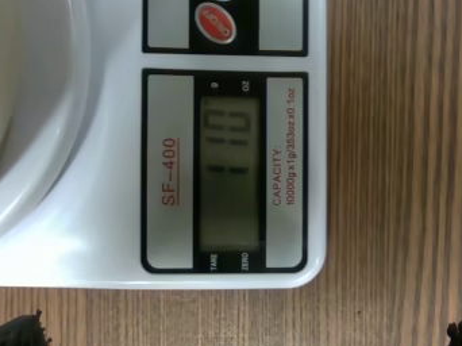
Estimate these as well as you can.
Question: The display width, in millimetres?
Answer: 20 mm.

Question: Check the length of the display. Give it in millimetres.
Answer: 51 mm.

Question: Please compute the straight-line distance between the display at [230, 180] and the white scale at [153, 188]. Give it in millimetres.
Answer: 26 mm.

